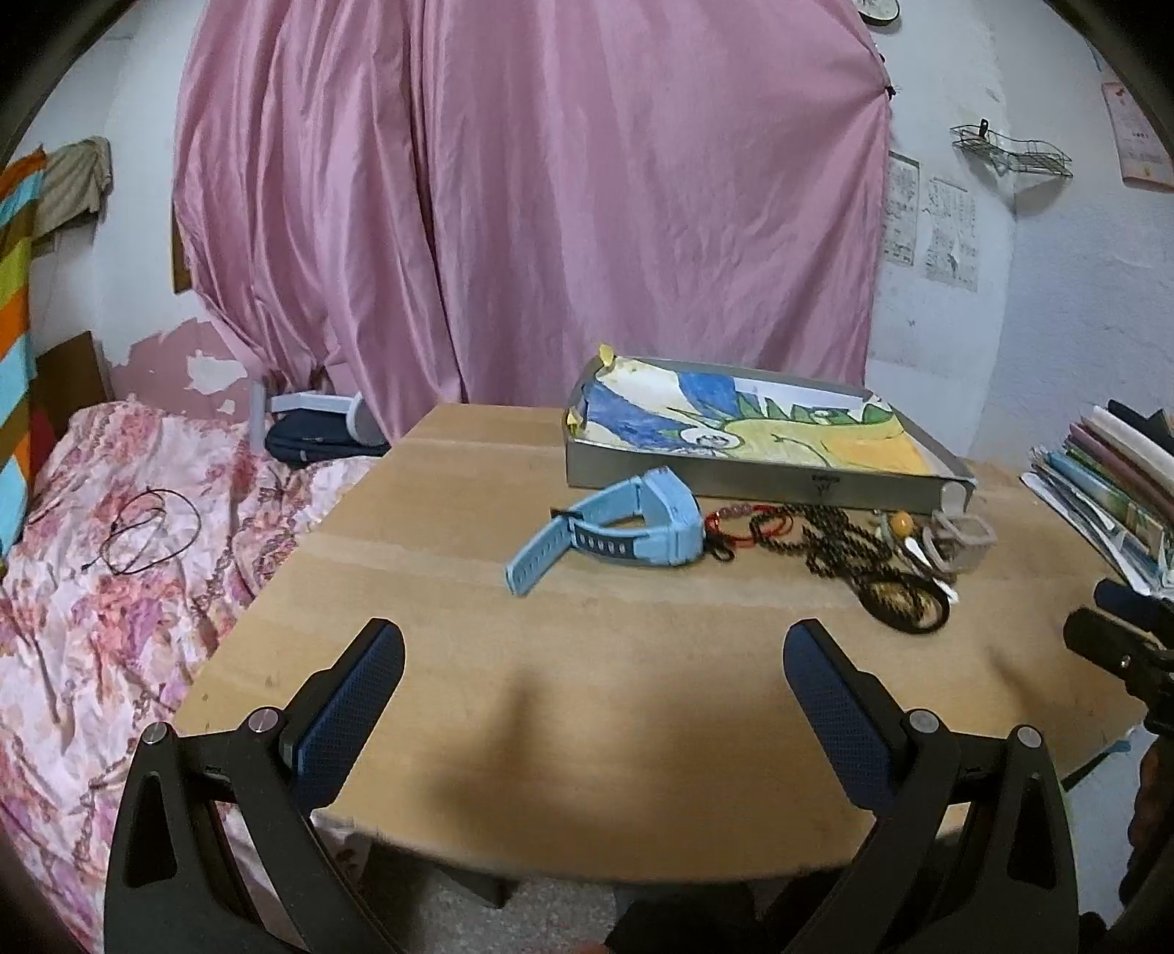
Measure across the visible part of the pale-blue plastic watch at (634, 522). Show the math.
Real size ≈ 9.1 cm
Opposite edges: (525, 544), (699, 510)
Apparent size = √((699 − 525)² + (544 − 510)²) = 177 px
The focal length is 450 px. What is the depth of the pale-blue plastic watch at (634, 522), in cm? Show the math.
Depth = focal length × real size / apparent size = 450 × 9.1 / 177 = 23.1 cm
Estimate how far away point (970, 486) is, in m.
0.269
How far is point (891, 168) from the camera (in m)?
0.650
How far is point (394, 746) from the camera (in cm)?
14.4
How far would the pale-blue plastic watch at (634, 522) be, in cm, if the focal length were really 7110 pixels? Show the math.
Depth = focal length × real size / apparent size = 7110 × 9.1 / 177 = 365.5 cm
